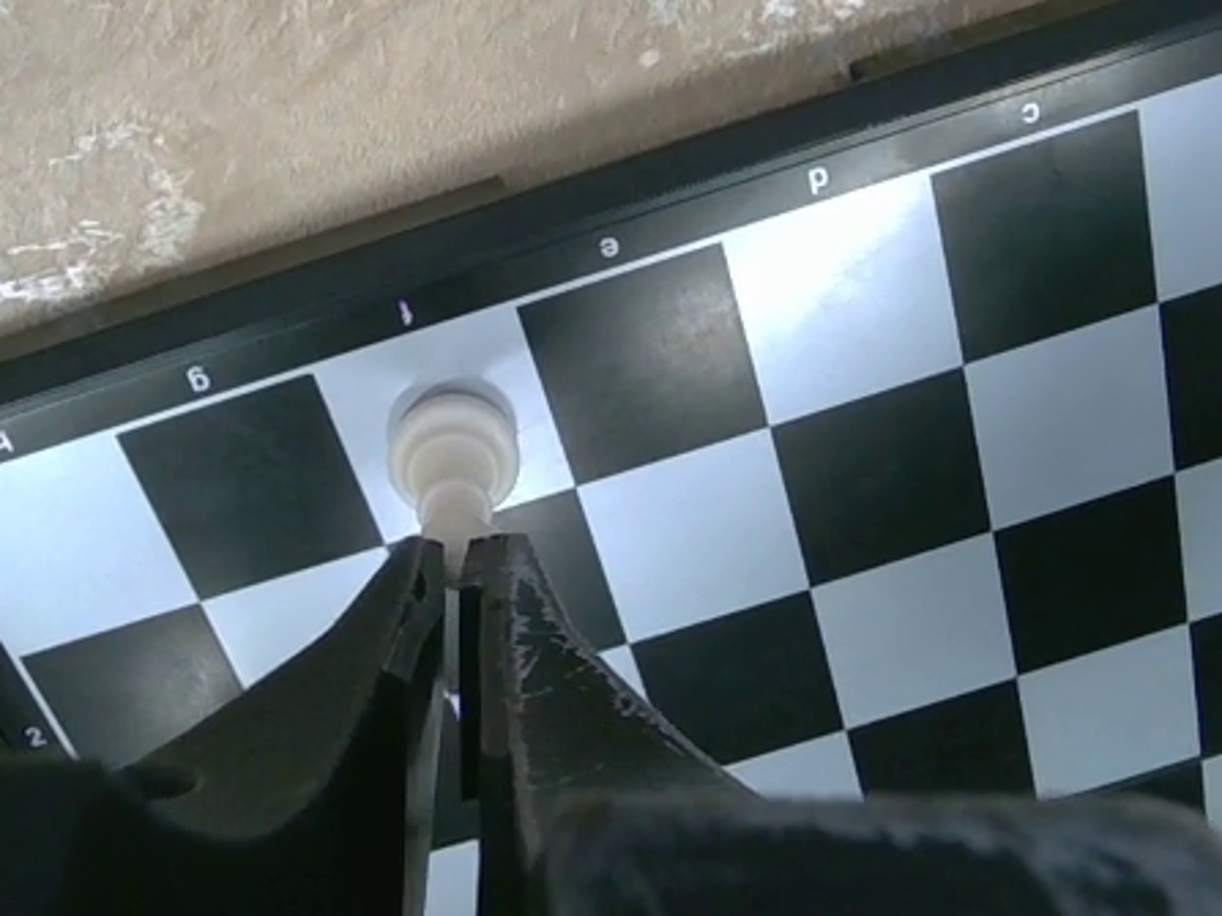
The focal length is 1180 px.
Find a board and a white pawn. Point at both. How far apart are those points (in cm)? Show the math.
Board: at (1051, 403), depth ≈ 18.6 cm
White pawn: at (455, 430), depth ≈ 17.2 cm
Offset across the image ≈ 9.4 cm
Depth offset = 18.6 - 17.2 = 1.4 cm
Straight-line distance = sqrt(offset across the image^2 + depth offset^2) = sqrt(9.4^2 + 1.4^2) = 9.5 cm
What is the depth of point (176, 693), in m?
0.20
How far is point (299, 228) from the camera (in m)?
0.18
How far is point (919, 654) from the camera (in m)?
0.20
